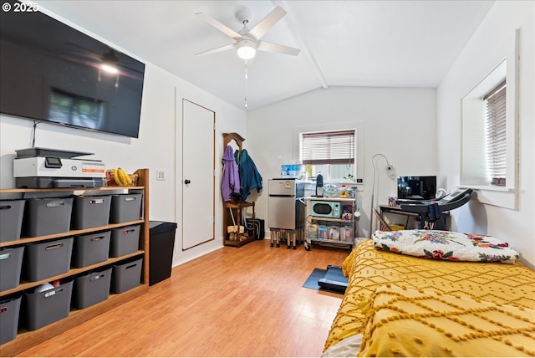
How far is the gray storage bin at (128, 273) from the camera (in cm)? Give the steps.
Edges: (142, 257), (111, 293)
Physical span ≈ 42.5 cm
Span in pixels = √((142 − 111)² + (293 − 257)²) = 48 px
Focal length ≈ 240 px
Depth = focal length × physical span ÷ span in pixels = 240 × 42.5 ÷ 48 = 212.5 cm
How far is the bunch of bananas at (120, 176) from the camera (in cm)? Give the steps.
Edges: (112, 179), (133, 179)
Physical span ≈ 19.8 cm
Span in pixels = 133 − 112 = 21 px
Depth = focal length × physical span ÷ span in pixels = 240 × 19.8 ÷ 21 = 226.3 cm
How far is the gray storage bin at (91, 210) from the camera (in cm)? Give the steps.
Edges: (72, 212), (109, 212)
Physical span ≈ 30.2 cm
Span in pixels = 109 − 72 = 37 px
Depth = focal length × physical span ÷ span in pixels = 240 × 30.2 ÷ 37 = 195.9 cm
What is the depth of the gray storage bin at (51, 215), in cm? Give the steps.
Edges: (23, 217), (71, 217)
Physical span ≈ 33.2 cm
Span in pixels = 71 − 23 = 48 px
Depth = focal length × physical span ÷ span in pixels = 240 × 33.2 ÷ 48 = 166.0 cm
